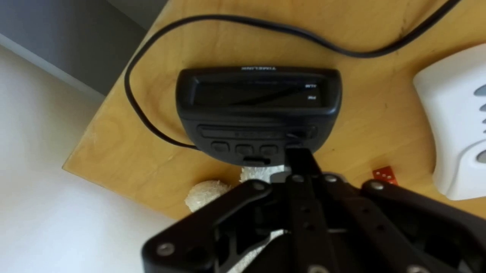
Query: Tell me how long the black alarm clock radio is, end to end.
a: 295 mm
b: 164 mm
c: 92 mm
Result: c
Query: Exceeds 100 mm in width: the black alarm clock radio?
a: Yes
b: No
Result: b
Query: Could you estimate how far the white gadget is from the camera?
a: 159 mm
b: 76 mm
c: 36 mm
d: 334 mm
Result: a
